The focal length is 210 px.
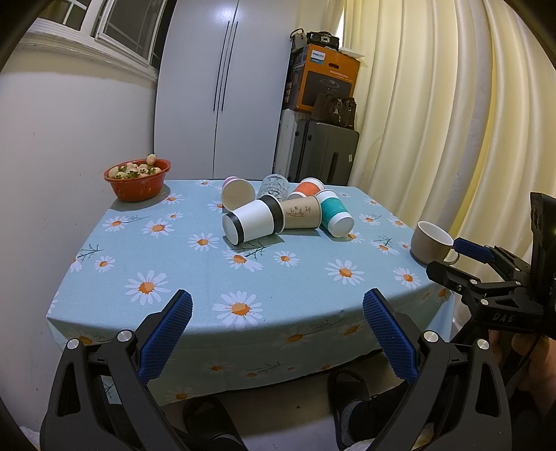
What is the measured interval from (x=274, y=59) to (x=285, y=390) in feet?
6.46

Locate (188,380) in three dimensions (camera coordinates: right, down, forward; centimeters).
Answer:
(-14.3, 23.5, 25.9)

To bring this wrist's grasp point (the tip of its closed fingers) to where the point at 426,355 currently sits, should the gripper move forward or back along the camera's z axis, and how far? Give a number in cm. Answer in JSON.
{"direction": "back", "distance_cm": 7.5}

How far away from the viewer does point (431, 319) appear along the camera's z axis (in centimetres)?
41.0

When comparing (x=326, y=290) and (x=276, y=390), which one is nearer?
(x=326, y=290)

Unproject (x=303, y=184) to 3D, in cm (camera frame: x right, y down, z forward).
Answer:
(5.9, -11.7, 51.4)

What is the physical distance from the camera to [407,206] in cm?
102.6

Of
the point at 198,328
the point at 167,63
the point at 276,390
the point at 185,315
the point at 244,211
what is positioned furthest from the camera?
the point at 167,63

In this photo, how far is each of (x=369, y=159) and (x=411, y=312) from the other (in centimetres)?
117.3

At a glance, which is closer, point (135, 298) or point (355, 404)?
point (135, 298)

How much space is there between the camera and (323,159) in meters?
1.33

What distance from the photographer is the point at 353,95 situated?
4.318 feet

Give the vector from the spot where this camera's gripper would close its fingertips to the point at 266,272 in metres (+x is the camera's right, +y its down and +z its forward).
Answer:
(-0.018, 0.026, 0.186)

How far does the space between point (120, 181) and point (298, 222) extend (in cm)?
40.0

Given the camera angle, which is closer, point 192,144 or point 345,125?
point 345,125

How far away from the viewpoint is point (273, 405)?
44.3 centimetres

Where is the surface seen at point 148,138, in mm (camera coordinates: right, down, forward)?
(-981, -707, 1288)

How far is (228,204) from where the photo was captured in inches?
17.69

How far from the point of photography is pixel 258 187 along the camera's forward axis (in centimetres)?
61.3

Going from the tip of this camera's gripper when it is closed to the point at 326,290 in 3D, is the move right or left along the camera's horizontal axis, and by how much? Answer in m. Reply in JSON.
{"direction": "right", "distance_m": 0.070}

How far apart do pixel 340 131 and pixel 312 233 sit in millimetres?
1092

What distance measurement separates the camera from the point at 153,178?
423 mm

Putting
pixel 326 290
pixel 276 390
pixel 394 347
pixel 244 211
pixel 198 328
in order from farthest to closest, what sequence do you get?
1. pixel 276 390
2. pixel 244 211
3. pixel 326 290
4. pixel 198 328
5. pixel 394 347

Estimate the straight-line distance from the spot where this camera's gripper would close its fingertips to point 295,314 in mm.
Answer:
144

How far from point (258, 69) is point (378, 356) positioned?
189.9 centimetres

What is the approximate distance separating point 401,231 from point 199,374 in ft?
1.84

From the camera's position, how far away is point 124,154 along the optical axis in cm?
92.3
